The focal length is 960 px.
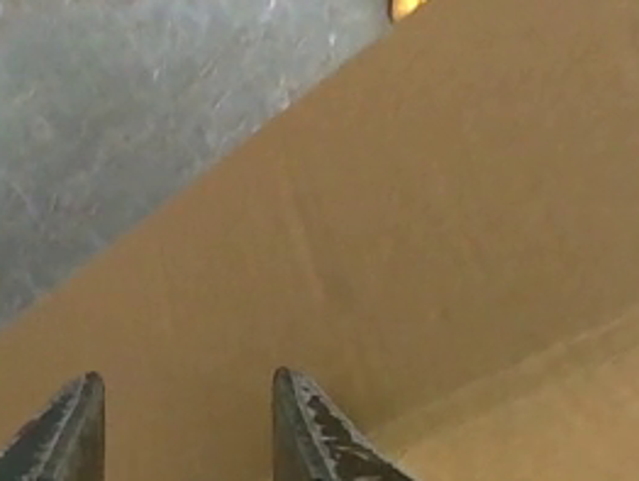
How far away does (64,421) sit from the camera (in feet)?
0.38

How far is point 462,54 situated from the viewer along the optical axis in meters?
0.15

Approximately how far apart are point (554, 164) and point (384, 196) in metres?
0.03

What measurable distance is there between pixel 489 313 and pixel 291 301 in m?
0.04

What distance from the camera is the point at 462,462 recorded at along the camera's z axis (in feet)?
0.45

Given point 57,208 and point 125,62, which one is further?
point 125,62

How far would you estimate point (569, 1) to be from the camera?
140 millimetres

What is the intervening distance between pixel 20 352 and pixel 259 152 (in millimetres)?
77

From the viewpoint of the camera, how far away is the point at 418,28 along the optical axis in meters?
0.16

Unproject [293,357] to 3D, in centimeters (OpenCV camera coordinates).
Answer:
(-0.4, 1.9, 15.5)

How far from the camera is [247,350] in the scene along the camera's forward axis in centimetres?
16.2

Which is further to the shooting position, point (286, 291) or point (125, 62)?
point (125, 62)

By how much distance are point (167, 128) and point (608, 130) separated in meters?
0.20

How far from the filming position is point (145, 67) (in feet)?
1.03

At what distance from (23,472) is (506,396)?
0.06 metres

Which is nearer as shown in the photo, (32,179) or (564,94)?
(564,94)

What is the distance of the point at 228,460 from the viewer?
157 millimetres

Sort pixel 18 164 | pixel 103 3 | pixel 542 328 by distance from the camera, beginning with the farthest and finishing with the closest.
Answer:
pixel 103 3, pixel 18 164, pixel 542 328

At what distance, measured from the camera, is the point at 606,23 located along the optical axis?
5.33 inches

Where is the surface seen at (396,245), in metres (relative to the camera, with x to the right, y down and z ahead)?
(0.011, 0.001, 0.148)

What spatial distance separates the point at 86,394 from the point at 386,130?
6.4cm

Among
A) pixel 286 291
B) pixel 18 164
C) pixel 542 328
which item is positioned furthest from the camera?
pixel 18 164

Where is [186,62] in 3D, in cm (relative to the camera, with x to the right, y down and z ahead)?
(-4.6, -6.1, 33.0)
